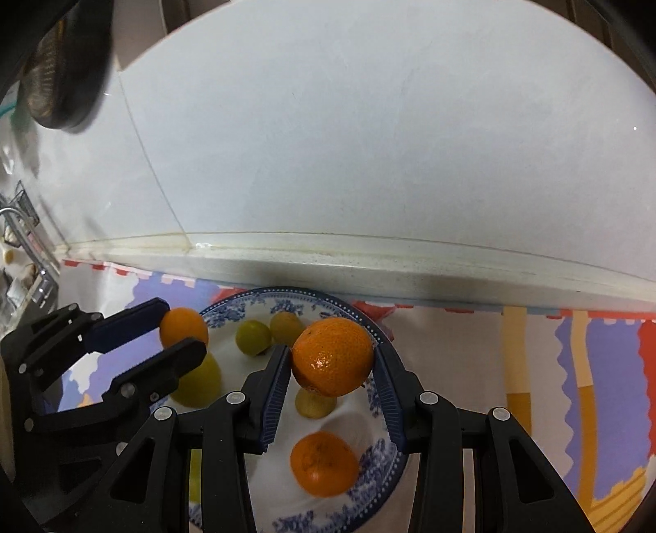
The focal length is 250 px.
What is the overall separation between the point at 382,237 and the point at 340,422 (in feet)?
0.449

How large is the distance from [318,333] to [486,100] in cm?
15.1

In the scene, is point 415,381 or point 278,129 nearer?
point 415,381

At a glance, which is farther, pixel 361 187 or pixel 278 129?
pixel 361 187

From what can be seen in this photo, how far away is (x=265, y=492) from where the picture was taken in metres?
0.122

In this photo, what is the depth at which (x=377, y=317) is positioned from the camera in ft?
0.658

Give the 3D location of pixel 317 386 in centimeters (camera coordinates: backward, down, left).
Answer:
(-10.3, 4.5, 0.6)

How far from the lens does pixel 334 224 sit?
0.186m

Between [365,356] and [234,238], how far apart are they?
170 millimetres

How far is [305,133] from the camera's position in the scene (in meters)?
0.134

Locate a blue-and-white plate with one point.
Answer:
(371, 328)

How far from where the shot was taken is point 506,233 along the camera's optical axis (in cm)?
15.0

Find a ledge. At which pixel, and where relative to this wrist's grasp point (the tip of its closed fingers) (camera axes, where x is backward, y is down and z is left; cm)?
(369, 262), offset (-6.4, -5.2, -2.8)

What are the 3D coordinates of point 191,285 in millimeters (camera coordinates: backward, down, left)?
(-252, 4, 156)

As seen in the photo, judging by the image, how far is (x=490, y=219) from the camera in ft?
0.481

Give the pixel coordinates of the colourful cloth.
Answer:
(594, 389)

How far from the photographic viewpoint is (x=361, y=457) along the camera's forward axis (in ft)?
0.432

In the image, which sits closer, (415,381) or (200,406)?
(415,381)

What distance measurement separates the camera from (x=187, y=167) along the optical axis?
16.5 centimetres

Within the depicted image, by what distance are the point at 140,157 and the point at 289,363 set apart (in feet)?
0.728
